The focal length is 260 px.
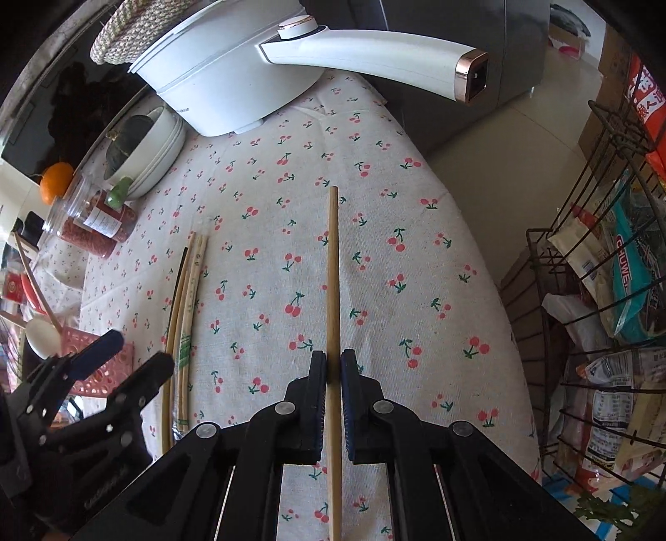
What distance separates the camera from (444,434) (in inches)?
2.46

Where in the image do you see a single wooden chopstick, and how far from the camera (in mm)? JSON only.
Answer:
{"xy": [333, 283], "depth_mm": 140}

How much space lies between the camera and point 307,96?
0.26 meters

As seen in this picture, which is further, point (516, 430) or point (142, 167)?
point (142, 167)

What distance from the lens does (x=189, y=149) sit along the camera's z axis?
0.30 meters

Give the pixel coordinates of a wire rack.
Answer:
[604,291]

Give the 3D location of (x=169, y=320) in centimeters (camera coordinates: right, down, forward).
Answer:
(-16.4, 2.7, 21.5)

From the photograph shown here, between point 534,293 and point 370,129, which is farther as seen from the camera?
point 534,293

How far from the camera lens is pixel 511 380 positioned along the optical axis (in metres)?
0.12

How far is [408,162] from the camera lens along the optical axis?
0.622 feet

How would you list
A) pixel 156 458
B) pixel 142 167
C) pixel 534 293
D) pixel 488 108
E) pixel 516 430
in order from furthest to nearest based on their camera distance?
1. pixel 488 108
2. pixel 142 167
3. pixel 534 293
4. pixel 156 458
5. pixel 516 430

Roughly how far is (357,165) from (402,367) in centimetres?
16.7

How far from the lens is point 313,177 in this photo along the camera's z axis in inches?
8.37

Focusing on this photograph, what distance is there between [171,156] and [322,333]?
350mm

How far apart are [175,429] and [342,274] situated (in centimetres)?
20.8

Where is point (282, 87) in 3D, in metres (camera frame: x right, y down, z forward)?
(-0.060, -0.236, 0.220)

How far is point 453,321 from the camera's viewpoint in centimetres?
14.4

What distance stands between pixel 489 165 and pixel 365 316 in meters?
0.58

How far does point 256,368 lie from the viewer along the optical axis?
177mm
